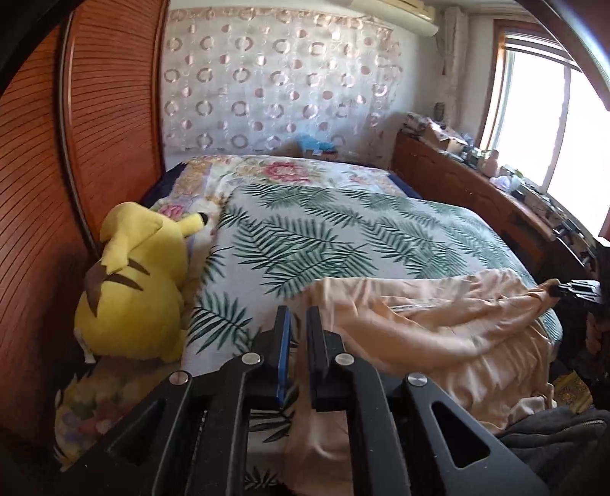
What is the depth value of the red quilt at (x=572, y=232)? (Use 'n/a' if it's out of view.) n/a
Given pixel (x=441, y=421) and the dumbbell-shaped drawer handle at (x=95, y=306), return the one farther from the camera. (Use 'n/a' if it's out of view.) n/a
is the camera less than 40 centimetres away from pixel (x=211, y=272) yes
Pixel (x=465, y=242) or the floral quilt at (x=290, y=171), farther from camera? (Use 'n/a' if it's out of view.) the floral quilt at (x=290, y=171)
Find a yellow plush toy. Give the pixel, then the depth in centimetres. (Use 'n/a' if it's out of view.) (x=133, y=287), 33.6 centimetres
